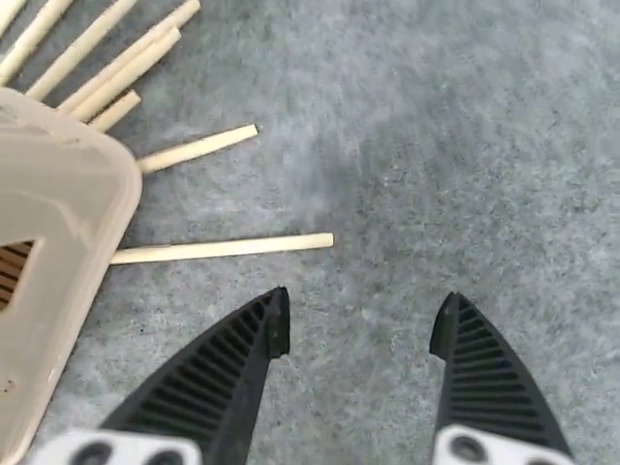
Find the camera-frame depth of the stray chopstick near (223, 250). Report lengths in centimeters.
17cm
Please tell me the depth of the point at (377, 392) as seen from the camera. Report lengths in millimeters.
172mm
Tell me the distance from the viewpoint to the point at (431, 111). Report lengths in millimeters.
170mm
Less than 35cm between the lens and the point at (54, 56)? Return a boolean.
true
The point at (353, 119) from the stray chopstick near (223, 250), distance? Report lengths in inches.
3in
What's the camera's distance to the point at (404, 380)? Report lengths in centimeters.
17cm
